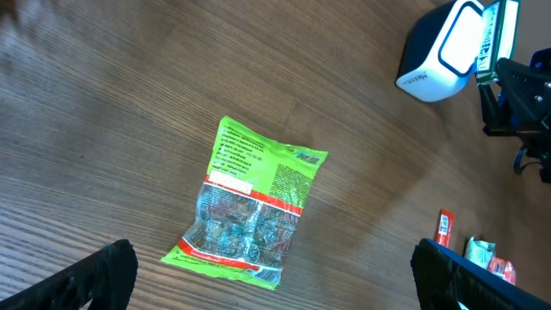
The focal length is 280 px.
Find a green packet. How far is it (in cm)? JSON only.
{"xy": [232, 246], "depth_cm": 28.9}
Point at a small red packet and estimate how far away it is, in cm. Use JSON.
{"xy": [500, 267], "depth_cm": 47.0}
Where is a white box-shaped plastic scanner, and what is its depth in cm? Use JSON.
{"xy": [444, 38], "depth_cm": 36.9}
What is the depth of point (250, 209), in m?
0.299
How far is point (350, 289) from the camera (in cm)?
39.3
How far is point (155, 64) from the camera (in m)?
0.286
